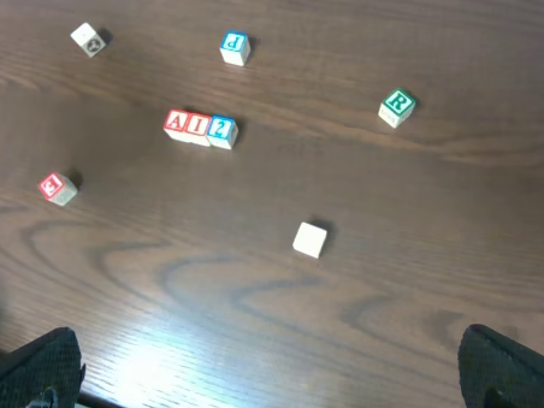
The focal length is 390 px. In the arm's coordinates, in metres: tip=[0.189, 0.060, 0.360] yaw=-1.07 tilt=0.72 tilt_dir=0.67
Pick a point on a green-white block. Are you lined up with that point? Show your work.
Green-white block: pixel (396, 107)
Where the gripper would land if lowered straight down: (313, 332)
Gap right in the image ≈ 0.109 m
Gap up in the image ≈ 0.262 m
Image right, in the arm's axes = (cos(yaw), sin(yaw)) = (cos(-1.07), sin(-1.07)) = (0.480, -0.877)
Image up, in the arm's axes = (-sin(yaw), cos(yaw)) = (0.877, 0.480)
Move = gap right × image right + gap up × image up = 0.109 × (0.480, -0.877) + 0.262 × (0.877, 0.480) = (0.282, 0.030) m
Target = tip + move = (0.189, 0.060) + (0.282, 0.030) = (0.471, 0.090) m
Distance to move = √(0.282² + 0.030²) = 0.284 m
Lined up (within 0.02 m)? 0.284 ≥ 0.02, so no
